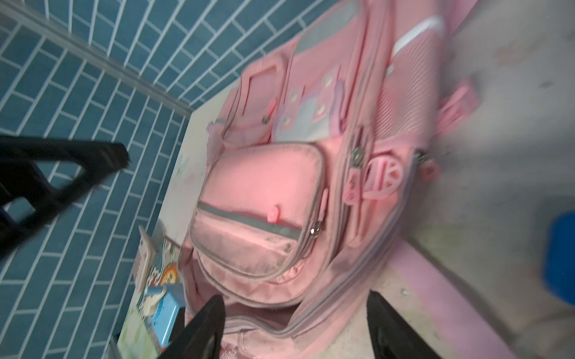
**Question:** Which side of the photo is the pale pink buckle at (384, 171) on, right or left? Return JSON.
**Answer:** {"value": "right"}

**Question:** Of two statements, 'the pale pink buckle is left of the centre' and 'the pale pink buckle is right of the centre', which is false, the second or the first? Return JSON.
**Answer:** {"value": "the first"}

